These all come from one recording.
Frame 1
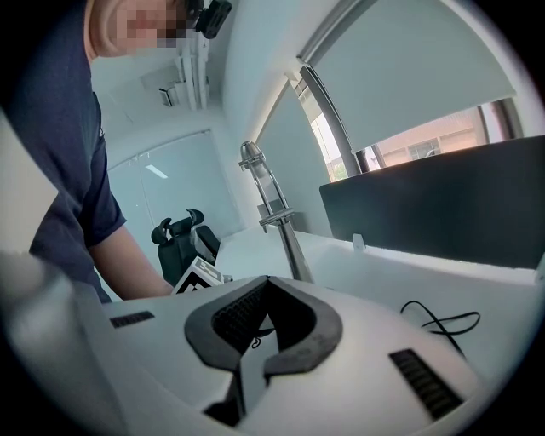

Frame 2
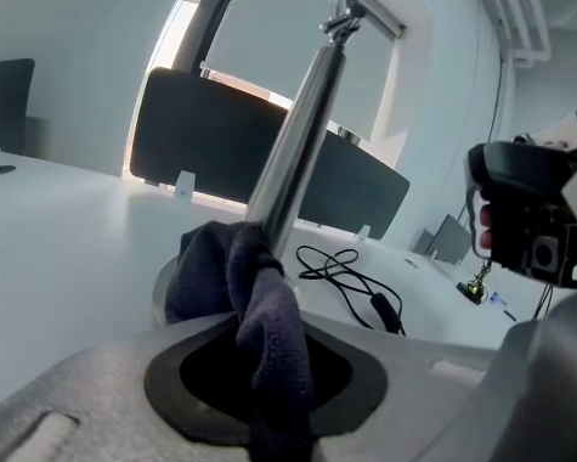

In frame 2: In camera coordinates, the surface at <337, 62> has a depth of 90 millimetres.
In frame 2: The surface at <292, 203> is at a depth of 120 millimetres.
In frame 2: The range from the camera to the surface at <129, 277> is 144 millimetres.
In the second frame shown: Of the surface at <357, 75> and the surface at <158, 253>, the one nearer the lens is the surface at <158, 253>.
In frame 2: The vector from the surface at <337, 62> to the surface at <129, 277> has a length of 255 millimetres.
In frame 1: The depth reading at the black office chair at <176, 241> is 713 millimetres.
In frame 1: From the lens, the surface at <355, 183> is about 347 millimetres away.
